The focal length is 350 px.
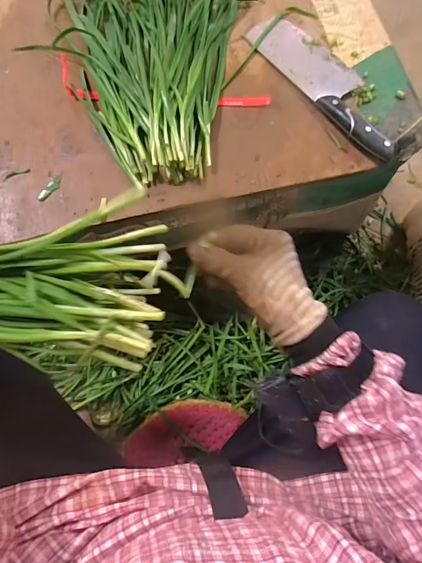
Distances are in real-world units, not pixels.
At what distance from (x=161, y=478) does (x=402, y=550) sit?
0.208m

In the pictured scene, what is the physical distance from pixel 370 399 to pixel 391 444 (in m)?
0.040

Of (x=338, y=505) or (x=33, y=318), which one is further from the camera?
(x=338, y=505)

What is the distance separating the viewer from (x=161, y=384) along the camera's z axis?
0.659 meters

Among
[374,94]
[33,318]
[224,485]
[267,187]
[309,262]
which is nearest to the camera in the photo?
[33,318]

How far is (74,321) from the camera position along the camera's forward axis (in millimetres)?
258

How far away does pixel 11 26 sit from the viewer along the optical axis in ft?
1.706

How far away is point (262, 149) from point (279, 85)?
0.101 meters

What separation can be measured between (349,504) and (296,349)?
0.542 feet

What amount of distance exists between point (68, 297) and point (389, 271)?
722 millimetres

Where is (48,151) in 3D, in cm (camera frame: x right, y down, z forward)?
(-21.5, -17.2, 45.9)

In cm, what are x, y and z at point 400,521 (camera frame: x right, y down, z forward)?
(15.2, 19.3, 28.0)

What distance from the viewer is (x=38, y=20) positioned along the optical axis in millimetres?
524

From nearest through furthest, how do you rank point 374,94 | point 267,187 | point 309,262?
point 267,187 → point 374,94 → point 309,262

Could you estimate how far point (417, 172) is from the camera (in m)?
0.872

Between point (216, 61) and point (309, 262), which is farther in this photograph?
point (309, 262)

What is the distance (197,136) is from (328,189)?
234mm

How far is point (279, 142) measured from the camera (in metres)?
0.455

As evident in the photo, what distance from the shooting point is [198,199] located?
43.6 centimetres

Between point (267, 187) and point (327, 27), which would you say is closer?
point (267, 187)

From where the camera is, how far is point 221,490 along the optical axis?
1.088ft

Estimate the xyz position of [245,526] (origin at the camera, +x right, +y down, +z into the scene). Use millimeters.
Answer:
(27, 189, 269)

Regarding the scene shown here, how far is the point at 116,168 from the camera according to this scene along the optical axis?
43.9cm
